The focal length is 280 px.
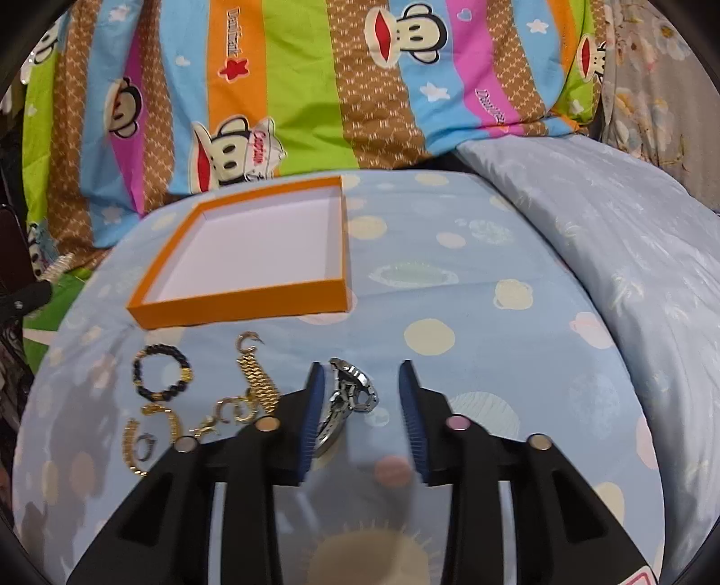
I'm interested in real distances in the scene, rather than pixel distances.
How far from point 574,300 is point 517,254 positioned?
0.246 ft

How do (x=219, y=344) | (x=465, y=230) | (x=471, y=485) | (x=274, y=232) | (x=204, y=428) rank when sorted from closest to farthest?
(x=471, y=485) → (x=204, y=428) → (x=219, y=344) → (x=465, y=230) → (x=274, y=232)

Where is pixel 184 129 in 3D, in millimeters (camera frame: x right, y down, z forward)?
(-386, -378, 428)

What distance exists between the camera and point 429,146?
0.435 meters

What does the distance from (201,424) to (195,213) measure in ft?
0.952

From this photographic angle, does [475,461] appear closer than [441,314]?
Yes

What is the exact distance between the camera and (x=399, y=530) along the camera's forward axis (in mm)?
105

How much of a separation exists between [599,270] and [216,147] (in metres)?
0.628

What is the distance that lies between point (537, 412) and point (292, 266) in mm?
233

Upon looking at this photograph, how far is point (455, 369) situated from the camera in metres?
0.168

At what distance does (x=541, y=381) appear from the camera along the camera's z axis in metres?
0.153

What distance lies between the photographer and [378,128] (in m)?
0.443

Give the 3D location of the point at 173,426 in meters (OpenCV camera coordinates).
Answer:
(-0.129, 0.085, 0.145)

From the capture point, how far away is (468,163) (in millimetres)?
411

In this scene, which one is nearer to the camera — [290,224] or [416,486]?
[416,486]

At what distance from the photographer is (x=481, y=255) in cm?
24.6

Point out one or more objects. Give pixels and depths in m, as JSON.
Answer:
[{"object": "bed", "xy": [473, 315], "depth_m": 0.198}, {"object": "silver watch", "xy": [348, 396], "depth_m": 0.128}]

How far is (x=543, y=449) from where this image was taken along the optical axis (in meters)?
0.060
